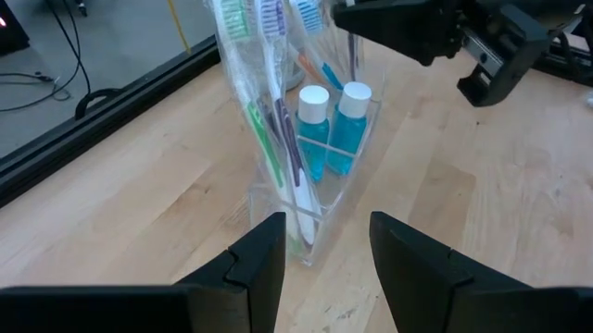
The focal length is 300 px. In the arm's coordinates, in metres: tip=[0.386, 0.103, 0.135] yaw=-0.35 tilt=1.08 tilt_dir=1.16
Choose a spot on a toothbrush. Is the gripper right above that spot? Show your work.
Toothbrush: at (271, 19)
Spot straight below the gripper: (294, 325)
Gap right in the picture: about -0.028 m
Gap up in the picture: about 0.121 m
Picture right, in the arm's axes = (cos(yaw), sin(yaw)) = (cos(-0.35), sin(-0.35)) = (0.939, -0.343)
Picture up, in the arm's axes = (-sin(yaw), cos(yaw)) = (0.343, 0.939)
Move = gap right * picture right + gap up * picture up = -0.028 * (0.939, -0.343) + 0.121 * (0.343, 0.939) = (0.015, 0.123) m
Target = tip + move = (0.386, 0.103) + (0.015, 0.123) = (0.401, 0.226) m
Length of the move = sqrt(0.015^2 + 0.123^2) = 0.124 m
Lined up (within 0.02 m)? 0.124 >= 0.02, so no
